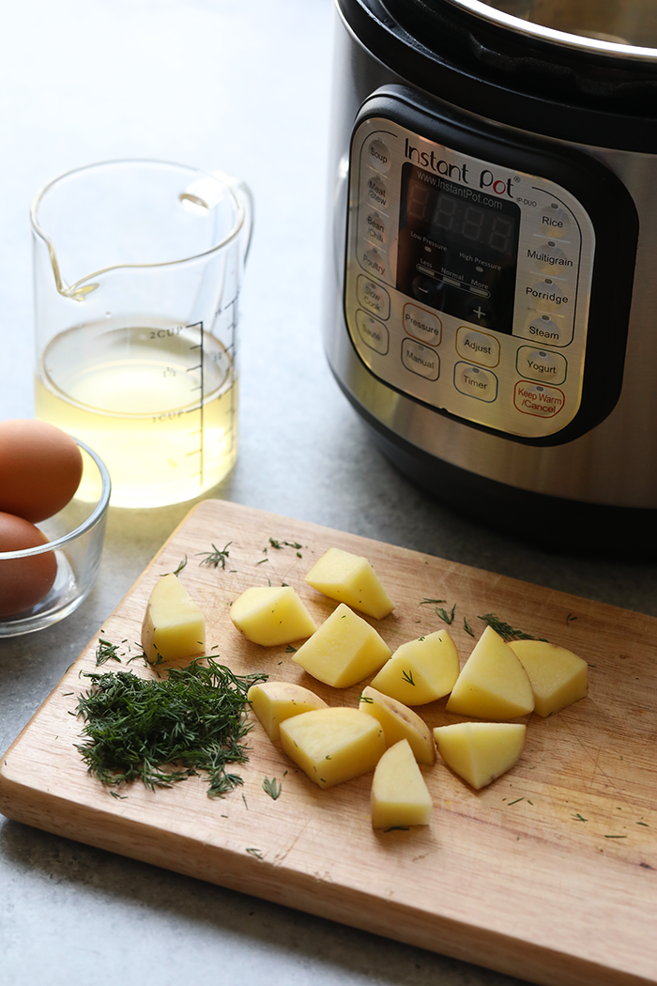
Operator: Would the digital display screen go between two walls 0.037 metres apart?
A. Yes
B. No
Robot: B.
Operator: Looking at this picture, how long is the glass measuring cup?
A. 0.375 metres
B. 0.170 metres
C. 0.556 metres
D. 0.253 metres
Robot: B.
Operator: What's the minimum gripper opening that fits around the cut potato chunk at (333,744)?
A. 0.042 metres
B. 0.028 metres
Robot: A.
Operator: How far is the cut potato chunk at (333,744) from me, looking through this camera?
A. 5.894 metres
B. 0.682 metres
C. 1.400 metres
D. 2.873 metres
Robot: B.
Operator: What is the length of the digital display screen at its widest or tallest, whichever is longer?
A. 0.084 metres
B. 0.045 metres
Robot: A.
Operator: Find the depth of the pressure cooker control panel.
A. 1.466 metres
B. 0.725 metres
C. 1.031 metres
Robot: B.
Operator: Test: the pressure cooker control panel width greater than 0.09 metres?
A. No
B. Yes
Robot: B.
